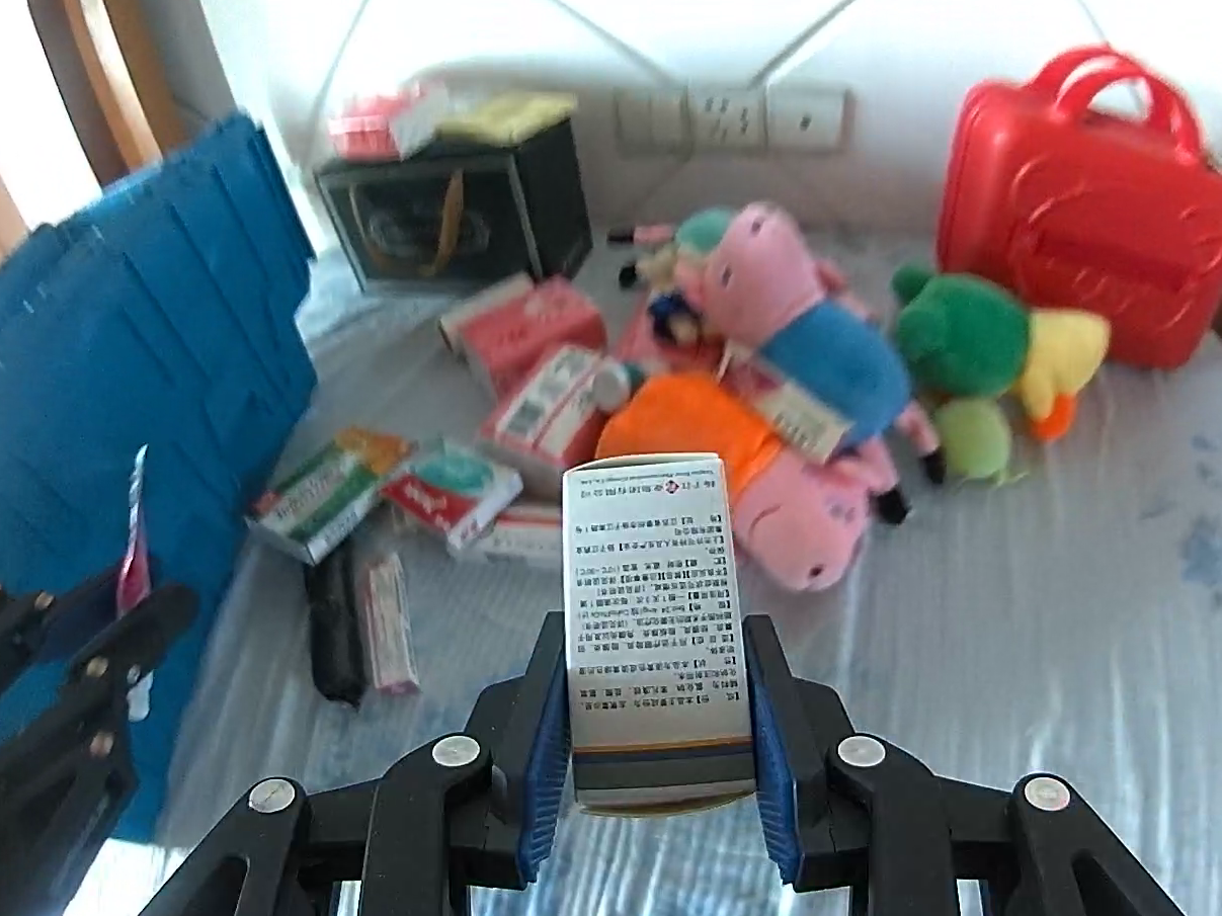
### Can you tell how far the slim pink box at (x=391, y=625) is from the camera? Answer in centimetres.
40.7

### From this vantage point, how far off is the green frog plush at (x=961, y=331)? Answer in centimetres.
43.1

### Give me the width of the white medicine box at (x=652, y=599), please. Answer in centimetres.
3.0

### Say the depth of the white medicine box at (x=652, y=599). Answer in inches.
4.1

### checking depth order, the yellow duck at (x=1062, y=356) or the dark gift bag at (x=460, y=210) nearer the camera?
yellow duck

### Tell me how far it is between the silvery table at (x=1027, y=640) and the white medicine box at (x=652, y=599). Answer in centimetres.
37.8

